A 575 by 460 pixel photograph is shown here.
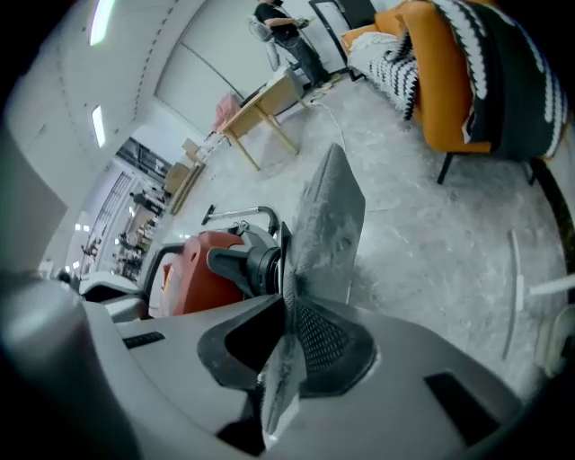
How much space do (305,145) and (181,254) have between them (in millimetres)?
1033

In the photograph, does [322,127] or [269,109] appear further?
[322,127]

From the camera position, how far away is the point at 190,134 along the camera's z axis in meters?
2.97

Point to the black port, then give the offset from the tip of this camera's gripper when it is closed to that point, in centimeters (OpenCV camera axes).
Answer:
(243, 266), offset (-4.0, -1.4, 3.2)

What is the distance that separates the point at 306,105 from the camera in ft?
4.27

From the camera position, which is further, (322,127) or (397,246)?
(322,127)

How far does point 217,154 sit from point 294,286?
4254 millimetres

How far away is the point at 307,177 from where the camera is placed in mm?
747

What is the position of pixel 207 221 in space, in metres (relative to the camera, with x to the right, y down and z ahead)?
(-0.905, -0.100, 1.382)

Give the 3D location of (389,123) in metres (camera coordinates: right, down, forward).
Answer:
(0.589, -0.624, 0.558)

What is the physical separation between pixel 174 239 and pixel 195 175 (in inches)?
92.63

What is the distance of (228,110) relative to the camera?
6.677 ft

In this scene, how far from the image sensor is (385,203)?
0.45 metres

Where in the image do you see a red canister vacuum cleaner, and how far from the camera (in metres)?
(193,270), 0.117 metres

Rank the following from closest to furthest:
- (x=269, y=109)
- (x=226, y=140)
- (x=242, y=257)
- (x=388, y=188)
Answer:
(x=242, y=257)
(x=388, y=188)
(x=269, y=109)
(x=226, y=140)

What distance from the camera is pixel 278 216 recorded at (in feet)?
2.46

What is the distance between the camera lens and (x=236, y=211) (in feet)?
3.40

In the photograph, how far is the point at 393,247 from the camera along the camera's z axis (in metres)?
0.38

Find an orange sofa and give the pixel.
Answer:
[466, 82]

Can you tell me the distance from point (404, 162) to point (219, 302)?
2.496ft
